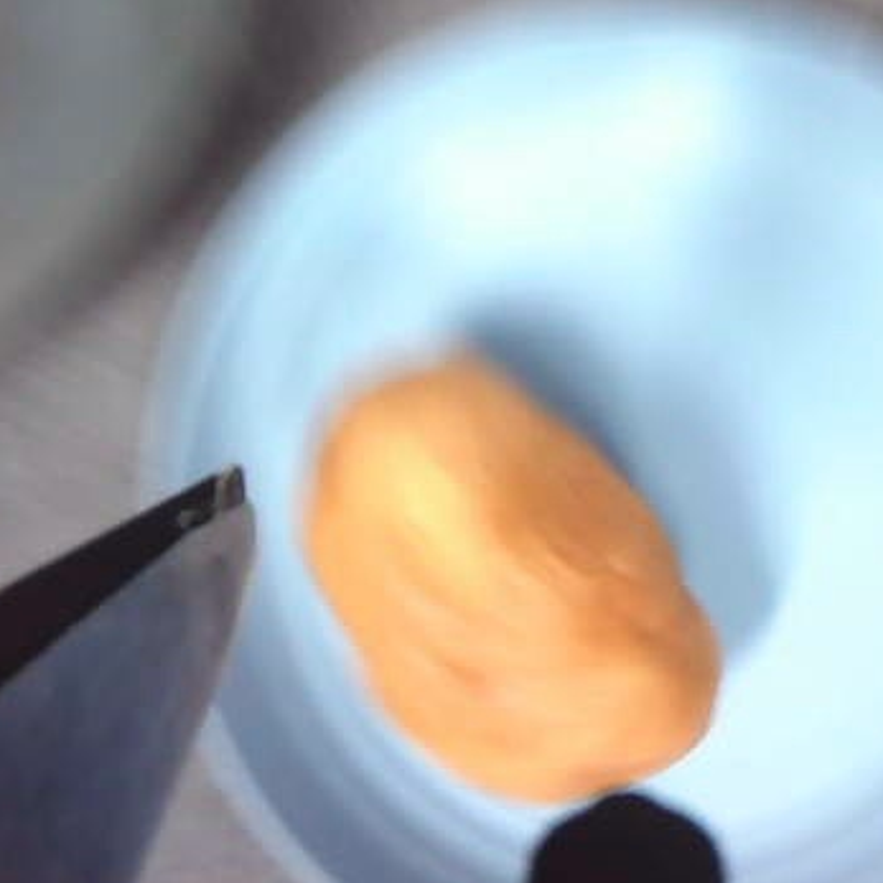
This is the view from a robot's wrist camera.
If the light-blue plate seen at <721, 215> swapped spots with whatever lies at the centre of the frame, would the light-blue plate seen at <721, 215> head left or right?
Left.

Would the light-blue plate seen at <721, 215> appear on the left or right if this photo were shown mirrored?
Left.

